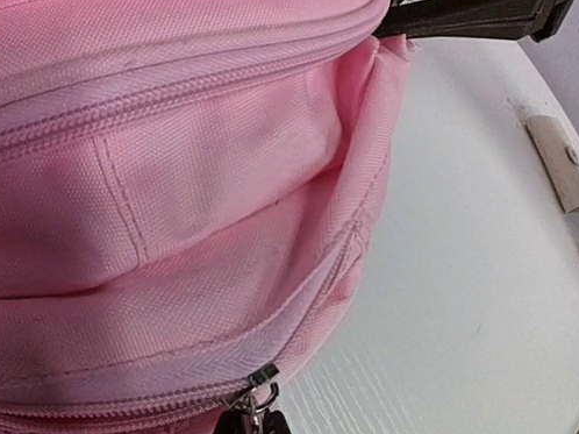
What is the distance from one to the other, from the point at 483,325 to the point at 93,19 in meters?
0.268

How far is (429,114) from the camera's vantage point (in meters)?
0.300

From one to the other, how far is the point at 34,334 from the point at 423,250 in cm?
21.7

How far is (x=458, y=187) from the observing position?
0.914 feet

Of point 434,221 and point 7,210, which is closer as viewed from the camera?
point 7,210

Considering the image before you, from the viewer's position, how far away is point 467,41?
39.4 cm

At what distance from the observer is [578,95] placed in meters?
0.442

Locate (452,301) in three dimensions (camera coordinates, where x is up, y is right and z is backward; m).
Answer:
(-0.054, 0.105, -0.236)

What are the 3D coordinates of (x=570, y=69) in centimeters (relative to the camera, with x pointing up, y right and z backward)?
(20.7, 40.0, -43.8)

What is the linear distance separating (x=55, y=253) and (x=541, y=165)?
1.378ft

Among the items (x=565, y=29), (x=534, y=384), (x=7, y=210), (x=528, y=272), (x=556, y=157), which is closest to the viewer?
(x=7, y=210)

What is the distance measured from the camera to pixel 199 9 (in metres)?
0.093

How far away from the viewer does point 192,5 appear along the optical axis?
0.092 meters

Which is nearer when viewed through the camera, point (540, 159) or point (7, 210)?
point (7, 210)

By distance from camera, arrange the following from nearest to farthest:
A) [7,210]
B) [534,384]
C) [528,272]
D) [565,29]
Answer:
[7,210], [534,384], [528,272], [565,29]

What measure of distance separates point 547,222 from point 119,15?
0.373m

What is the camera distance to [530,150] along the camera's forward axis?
35.4cm

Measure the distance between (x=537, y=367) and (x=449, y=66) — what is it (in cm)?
27.8

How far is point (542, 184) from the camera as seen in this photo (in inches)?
13.39

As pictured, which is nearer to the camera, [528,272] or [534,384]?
[534,384]

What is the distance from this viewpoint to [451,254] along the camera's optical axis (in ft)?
0.820

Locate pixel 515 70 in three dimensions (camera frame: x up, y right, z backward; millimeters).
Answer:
(183, 288, -422)
